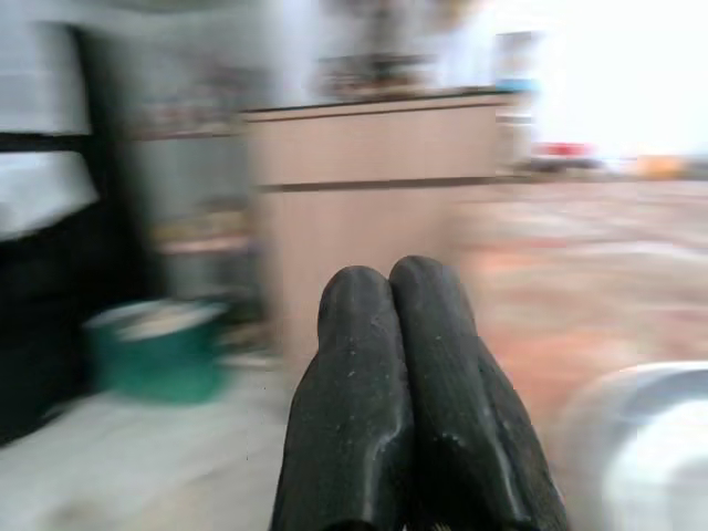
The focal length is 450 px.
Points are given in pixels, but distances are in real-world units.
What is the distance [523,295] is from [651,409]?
196 millimetres

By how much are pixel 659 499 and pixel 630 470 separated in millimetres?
15

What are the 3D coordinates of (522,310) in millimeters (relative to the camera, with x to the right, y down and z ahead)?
(142, 39, 389)

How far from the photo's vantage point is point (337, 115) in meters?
0.962

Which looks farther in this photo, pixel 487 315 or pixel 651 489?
pixel 487 315

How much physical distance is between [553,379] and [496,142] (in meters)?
0.735

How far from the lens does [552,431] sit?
0.244 m

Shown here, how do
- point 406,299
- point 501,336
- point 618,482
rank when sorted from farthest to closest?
1. point 501,336
2. point 618,482
3. point 406,299

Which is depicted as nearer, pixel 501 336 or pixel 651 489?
pixel 651 489

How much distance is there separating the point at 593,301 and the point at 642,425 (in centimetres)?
20.2

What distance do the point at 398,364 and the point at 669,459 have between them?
216 millimetres

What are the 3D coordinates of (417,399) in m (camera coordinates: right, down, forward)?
(0.008, 0.018, 0.061)

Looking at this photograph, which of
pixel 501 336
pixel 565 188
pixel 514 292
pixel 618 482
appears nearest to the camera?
pixel 618 482

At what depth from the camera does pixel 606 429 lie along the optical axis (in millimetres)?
205

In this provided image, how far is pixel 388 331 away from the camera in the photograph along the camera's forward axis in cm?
7.2

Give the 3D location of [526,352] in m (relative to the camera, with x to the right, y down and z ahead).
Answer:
(0.122, 0.063, 0.326)

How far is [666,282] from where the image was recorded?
43.3cm

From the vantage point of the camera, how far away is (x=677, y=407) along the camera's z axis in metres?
0.229

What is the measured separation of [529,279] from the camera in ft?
1.478

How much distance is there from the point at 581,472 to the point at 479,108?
832mm

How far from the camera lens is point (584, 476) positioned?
0.644 ft

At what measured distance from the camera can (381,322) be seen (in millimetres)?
73

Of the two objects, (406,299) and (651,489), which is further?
(651,489)
